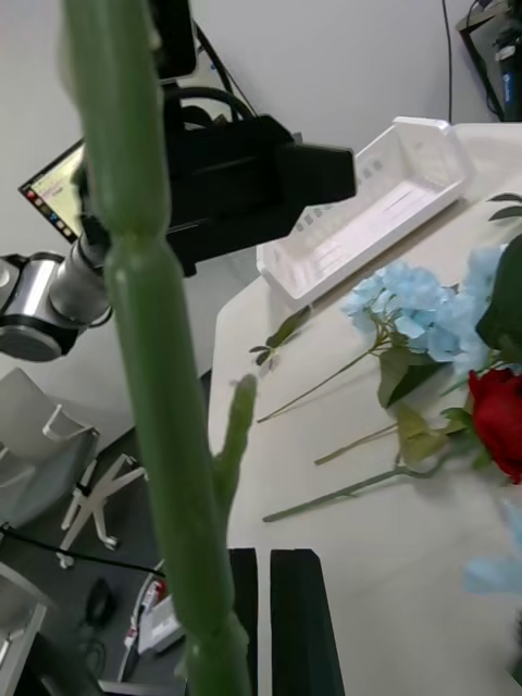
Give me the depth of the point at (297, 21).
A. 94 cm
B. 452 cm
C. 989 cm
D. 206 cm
D.
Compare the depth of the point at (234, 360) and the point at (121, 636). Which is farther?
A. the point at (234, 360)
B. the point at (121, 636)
B.
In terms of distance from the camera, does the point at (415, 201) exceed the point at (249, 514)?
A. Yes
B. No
A.
